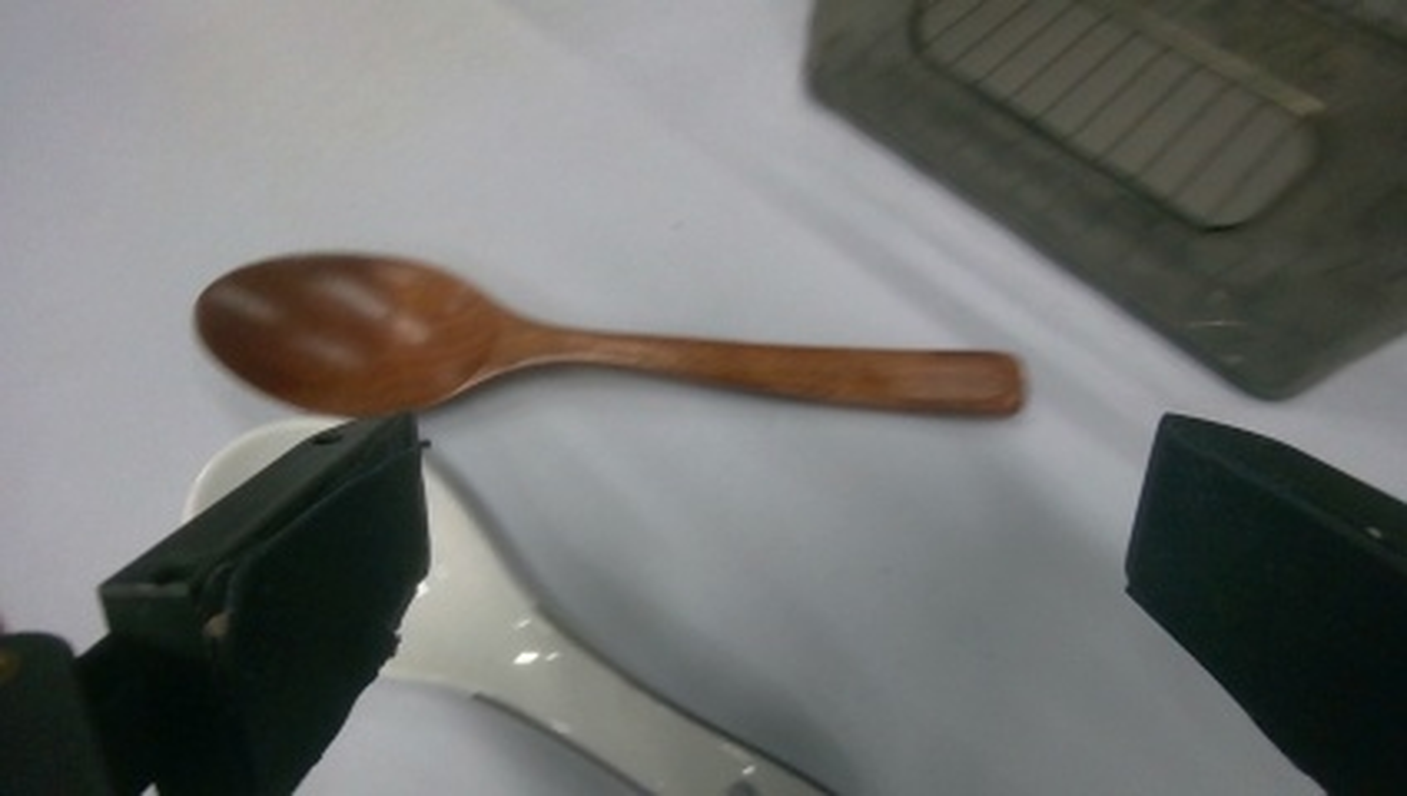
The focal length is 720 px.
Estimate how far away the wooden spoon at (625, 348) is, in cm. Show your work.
Physical size ≈ 18.2 cm
Opposite edges: (196, 328), (1021, 367)
Apparent size = sqrt((1021 - 196)^2 + (367 - 328)^2) = 826 px
Distance = focal length * physical size / apparent size = 720 * 18.2 / 826 = 15.9 cm
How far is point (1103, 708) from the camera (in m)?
0.136
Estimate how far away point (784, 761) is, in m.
0.134
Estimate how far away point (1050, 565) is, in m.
0.148
